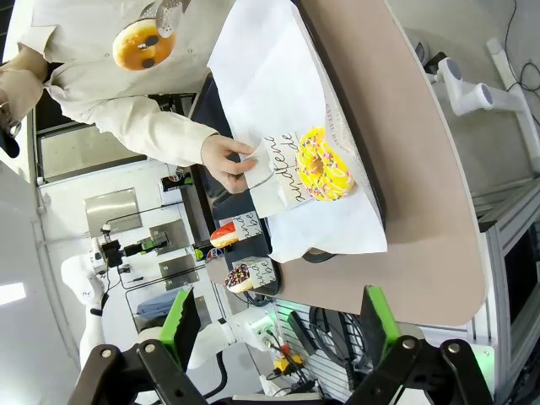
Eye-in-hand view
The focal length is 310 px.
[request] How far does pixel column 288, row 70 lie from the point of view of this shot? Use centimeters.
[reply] 39.9 centimeters
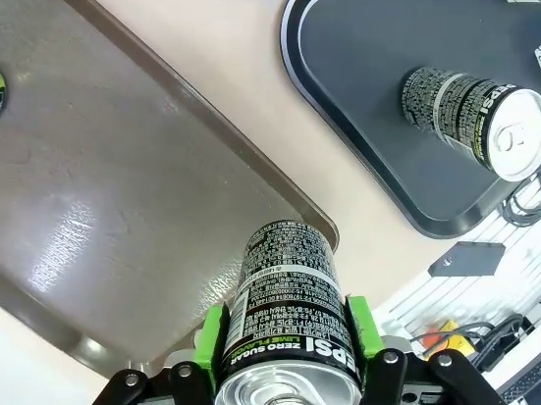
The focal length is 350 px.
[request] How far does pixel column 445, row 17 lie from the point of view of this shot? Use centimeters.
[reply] 23.1 centimeters
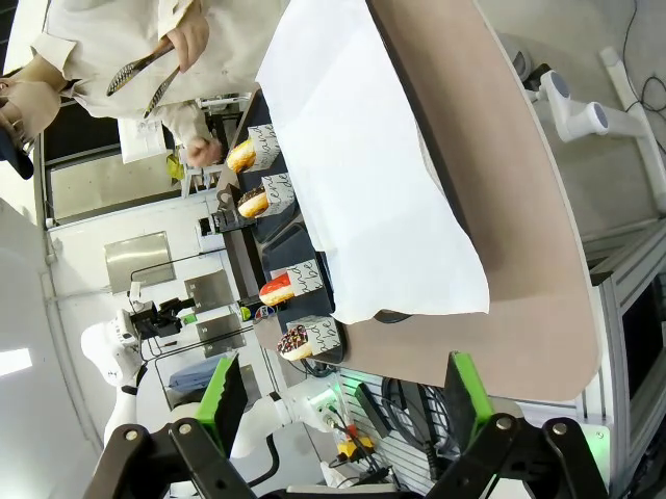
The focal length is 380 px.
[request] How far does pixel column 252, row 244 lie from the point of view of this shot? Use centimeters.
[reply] 89.8 centimeters
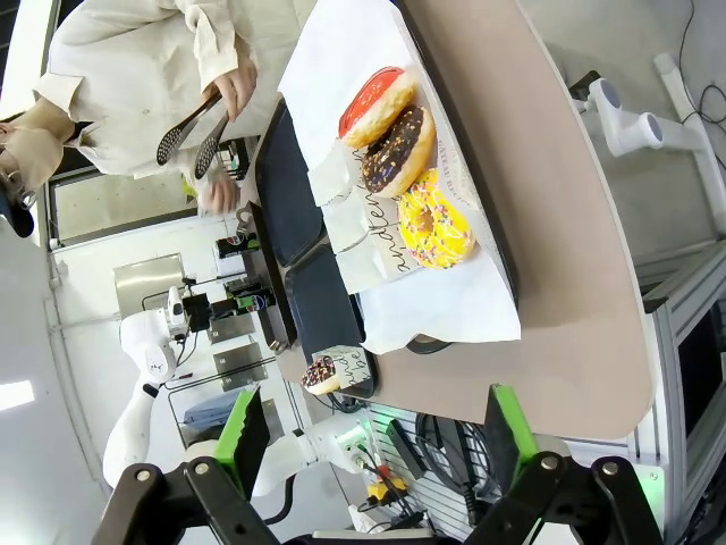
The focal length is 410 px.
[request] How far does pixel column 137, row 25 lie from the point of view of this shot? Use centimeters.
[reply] 54.9 centimeters
